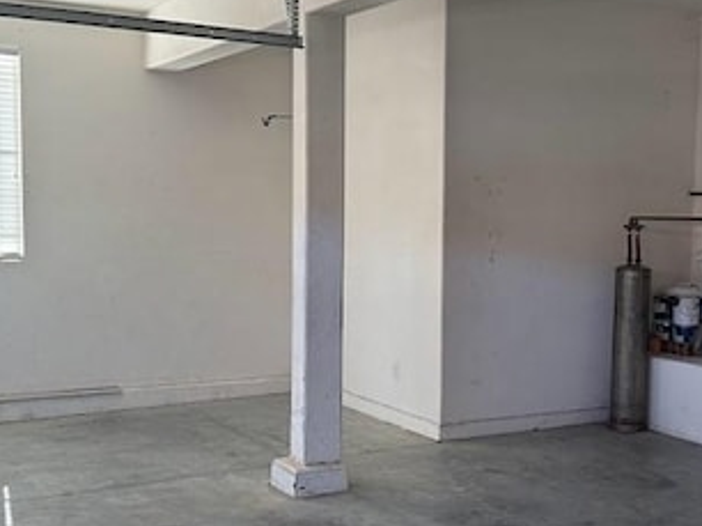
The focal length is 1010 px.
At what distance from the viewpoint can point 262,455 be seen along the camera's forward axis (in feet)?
19.3

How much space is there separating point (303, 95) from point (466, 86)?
1.54 m

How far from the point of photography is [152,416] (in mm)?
7040

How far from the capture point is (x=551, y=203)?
651cm

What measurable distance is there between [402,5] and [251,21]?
1271 mm

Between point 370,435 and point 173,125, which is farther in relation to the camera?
point 173,125

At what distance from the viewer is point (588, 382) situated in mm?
6690

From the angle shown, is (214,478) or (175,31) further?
(214,478)

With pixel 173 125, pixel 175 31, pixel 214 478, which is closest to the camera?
pixel 175 31

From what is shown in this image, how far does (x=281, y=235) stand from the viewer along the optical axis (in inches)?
315

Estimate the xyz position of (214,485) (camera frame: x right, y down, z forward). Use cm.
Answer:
(-71, 116, 522)

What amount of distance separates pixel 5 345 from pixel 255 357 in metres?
1.85

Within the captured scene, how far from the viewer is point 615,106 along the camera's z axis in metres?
6.71

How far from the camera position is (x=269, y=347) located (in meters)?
7.92

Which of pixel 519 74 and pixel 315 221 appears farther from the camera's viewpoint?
pixel 519 74

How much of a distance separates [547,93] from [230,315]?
296 centimetres

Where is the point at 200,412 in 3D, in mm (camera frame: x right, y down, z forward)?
(-1067, 1063, 7184)

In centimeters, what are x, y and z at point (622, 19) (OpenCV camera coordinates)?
(180, -161, 670)

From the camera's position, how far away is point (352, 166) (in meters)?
7.02

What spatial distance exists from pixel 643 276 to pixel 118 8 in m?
4.05

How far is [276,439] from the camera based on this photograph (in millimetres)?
6291

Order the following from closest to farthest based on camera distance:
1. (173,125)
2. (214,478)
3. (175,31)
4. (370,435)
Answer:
(175,31) → (214,478) → (370,435) → (173,125)

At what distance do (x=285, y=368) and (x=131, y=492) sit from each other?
2.98m
